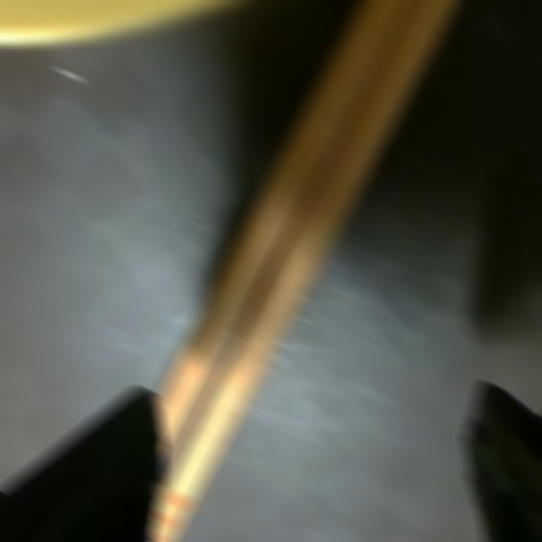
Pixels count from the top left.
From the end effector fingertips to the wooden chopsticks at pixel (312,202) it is 1.7in.
